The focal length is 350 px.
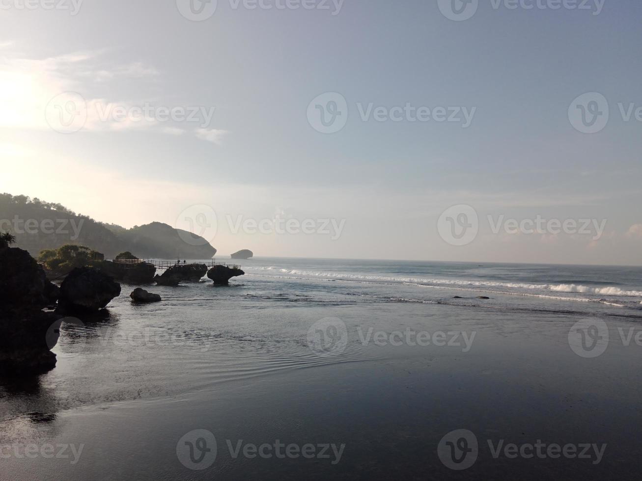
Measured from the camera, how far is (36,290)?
15.3 metres

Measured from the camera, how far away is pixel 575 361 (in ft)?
56.4

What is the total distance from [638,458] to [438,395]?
207 inches

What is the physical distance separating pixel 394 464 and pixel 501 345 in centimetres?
1524

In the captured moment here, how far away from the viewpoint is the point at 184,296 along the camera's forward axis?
145ft

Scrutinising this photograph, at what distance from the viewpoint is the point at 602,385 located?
13.8 metres

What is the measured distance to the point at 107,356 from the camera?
16.4m

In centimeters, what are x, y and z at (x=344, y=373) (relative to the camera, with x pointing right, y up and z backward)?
(99, -560, -1473)

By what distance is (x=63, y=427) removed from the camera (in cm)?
922

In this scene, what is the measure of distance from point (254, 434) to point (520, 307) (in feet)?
121

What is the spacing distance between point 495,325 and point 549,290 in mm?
42043

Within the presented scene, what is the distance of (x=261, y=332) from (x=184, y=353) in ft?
20.9

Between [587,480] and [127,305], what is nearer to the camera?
[587,480]

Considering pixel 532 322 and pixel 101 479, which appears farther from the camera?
pixel 532 322

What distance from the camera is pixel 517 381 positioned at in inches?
553

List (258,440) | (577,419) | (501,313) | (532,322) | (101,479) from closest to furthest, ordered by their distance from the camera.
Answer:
(101,479)
(258,440)
(577,419)
(532,322)
(501,313)

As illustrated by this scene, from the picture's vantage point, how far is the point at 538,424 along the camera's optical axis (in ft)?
33.0

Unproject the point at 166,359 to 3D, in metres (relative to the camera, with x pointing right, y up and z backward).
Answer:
(-7.14, -5.47, -16.12)

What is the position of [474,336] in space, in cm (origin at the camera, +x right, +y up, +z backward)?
(992, -625, -2262)

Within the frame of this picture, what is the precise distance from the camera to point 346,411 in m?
10.7

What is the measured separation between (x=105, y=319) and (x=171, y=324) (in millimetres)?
5738

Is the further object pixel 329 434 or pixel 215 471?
pixel 329 434

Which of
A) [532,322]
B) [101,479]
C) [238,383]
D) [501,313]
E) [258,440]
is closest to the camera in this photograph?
[101,479]
